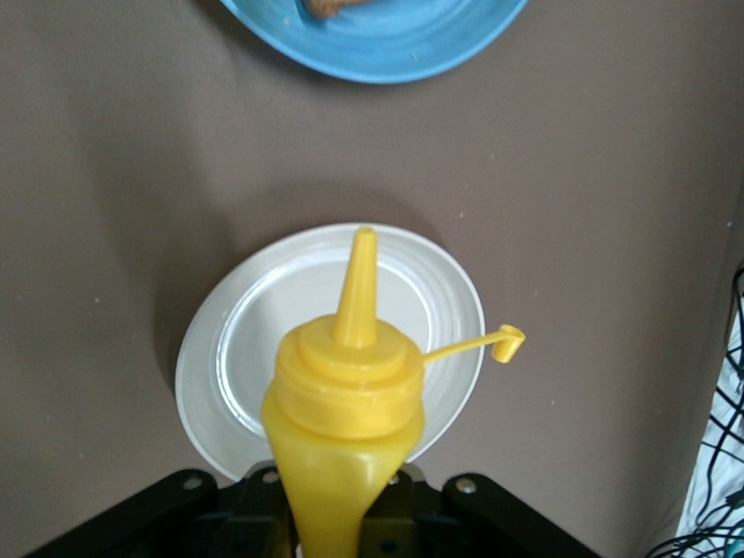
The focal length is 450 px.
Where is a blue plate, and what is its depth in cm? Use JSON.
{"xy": [380, 41], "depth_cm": 23.4}
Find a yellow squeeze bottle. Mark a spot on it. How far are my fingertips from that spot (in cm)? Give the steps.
Where the fingertips would meet: at (345, 444), depth ≈ 16.4 cm
Yellow squeeze bottle: at (342, 412), depth ≈ 9.9 cm
Forward = object depth - fingertip depth = 9.9 - 16.4 = -6.5 cm
Right of the fingertips ≈ 0.4 cm
Down from the fingertips ≈ -3.1 cm
Total distance = √(forward² + right² + down²) = √((-6.5)² + 0.4² + (-3.1)²) = 7.2 cm
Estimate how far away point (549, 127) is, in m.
0.299
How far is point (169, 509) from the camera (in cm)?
10.2
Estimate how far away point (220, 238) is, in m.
0.253
